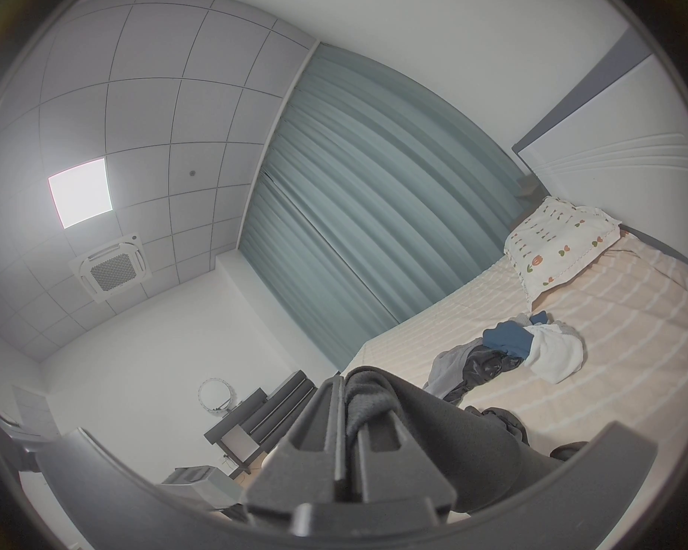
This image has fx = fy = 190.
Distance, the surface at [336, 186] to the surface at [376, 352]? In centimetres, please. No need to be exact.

About 157 centimetres, straight-line.

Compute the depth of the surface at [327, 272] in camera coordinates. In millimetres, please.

2313 millimetres from the camera.

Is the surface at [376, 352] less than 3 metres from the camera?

yes

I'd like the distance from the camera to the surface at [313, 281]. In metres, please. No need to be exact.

Looks like 2.51 metres.

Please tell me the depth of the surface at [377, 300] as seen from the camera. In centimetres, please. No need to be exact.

It's 206 centimetres away.

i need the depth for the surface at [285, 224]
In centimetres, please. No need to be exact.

Roughly 241 centimetres from the viewpoint.

